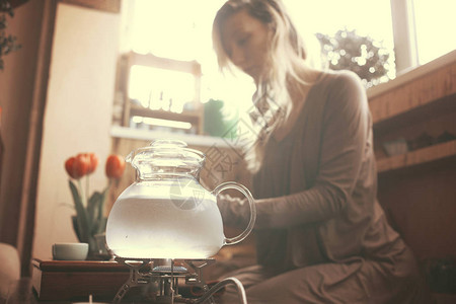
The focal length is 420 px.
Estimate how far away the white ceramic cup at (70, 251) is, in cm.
83.4
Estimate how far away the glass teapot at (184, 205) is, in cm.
60.3
